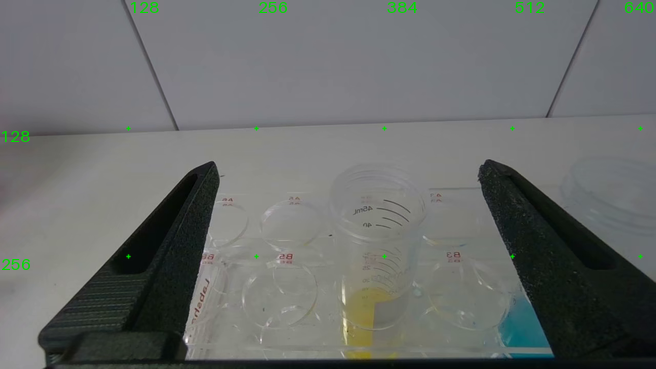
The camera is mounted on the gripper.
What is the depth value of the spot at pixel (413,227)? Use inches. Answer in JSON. {"answer_in": 9.7}
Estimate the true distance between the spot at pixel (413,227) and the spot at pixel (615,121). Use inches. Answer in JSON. {"answer_in": 10.5}
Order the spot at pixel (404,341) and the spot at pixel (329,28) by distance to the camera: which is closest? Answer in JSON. {"answer": "spot at pixel (404,341)"}
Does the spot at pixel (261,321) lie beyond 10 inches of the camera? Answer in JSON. {"answer": false}
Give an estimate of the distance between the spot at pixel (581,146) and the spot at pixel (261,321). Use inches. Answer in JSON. {"answer_in": 12.8}
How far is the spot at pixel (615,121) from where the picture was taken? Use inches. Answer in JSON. {"answer_in": 13.2}
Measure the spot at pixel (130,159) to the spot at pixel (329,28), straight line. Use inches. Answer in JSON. {"answer_in": 9.3}
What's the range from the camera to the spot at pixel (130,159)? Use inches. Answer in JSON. {"answer_in": 13.2}
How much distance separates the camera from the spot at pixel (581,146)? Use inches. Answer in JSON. {"answer_in": 12.2}
